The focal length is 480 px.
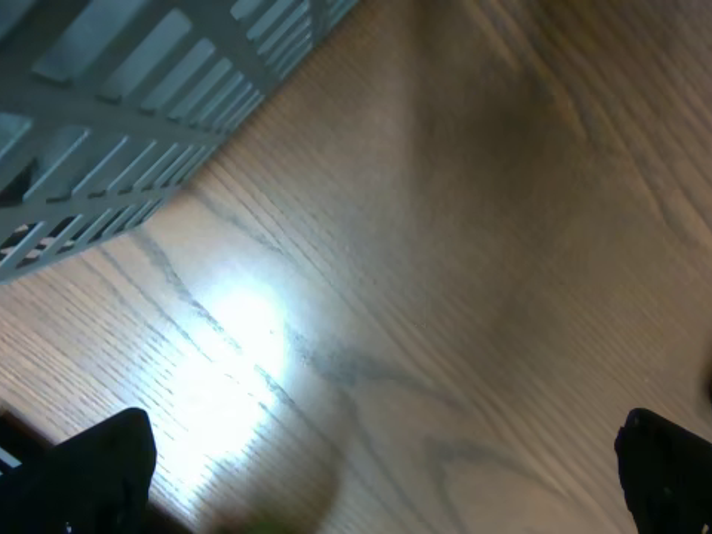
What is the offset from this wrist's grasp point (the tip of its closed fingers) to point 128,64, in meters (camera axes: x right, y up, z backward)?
(-0.059, 0.083, -0.023)

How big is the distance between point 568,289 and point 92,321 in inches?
12.39

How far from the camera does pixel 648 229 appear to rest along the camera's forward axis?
0.307 metres

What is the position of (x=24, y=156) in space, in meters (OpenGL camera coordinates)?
(-0.077, 0.026, -0.116)

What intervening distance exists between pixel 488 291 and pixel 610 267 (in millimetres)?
83

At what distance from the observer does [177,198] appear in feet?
1.017

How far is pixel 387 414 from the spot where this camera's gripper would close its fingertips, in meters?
0.244

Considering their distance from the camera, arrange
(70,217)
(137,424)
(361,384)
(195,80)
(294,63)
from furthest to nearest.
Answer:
1. (361,384)
2. (294,63)
3. (70,217)
4. (195,80)
5. (137,424)

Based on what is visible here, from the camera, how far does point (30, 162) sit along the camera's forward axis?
124 millimetres

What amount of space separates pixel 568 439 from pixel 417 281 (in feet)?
0.515

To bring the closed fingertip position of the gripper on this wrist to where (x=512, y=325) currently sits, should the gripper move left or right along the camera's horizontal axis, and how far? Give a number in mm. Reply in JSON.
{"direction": "right", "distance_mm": 101}

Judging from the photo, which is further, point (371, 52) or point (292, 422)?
point (292, 422)

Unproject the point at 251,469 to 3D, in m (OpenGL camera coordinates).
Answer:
(-0.072, -0.140, -0.336)

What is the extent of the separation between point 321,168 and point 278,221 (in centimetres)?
4.4

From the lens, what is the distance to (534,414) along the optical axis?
32.6cm

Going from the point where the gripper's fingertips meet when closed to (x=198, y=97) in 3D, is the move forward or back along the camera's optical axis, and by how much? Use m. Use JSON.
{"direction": "forward", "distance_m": 0.078}

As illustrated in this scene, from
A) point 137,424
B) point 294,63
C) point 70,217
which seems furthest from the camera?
point 294,63

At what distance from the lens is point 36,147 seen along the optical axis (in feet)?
0.385

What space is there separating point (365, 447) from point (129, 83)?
27.6cm

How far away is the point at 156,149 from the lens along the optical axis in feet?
0.613

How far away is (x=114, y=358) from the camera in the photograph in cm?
32.6

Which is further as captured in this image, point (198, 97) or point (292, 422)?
point (292, 422)

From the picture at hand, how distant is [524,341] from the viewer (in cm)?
31.9

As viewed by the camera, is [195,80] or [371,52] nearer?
[195,80]

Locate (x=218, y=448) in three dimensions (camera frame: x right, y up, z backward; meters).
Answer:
(-0.094, -0.125, -0.335)

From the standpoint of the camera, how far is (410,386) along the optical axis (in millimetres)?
325

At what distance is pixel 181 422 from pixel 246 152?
0.186 metres
